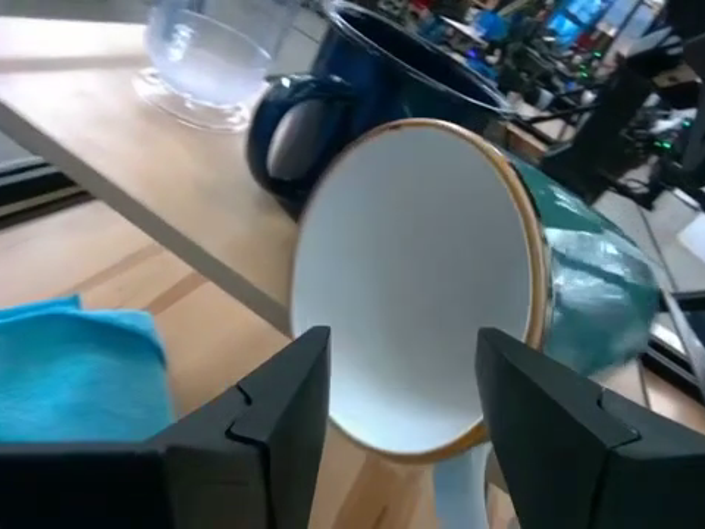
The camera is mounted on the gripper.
> Is distance camera to the spot at pixel (551, 55) smaller than 100 centimeters?
Nope
> From the camera, how far is the spot at pixel (190, 360)? Answer in cm. No need to be exact. Digits only.
32
> If I'm looking through this camera, how far away is the spot at pixel (97, 343)? Answer in cm. No need to be exact. Digits only.
28
> The spot at pixel (661, 341) closer than the spot at pixel (134, 375)?
Nope
> From the viewpoint of this shot, is the spot at pixel (182, 128) under 20 centimeters away?
Nope
> how far away is the spot at pixel (56, 353) from the camera in this shot
Answer in cm. No need to be exact. Digits only.
26
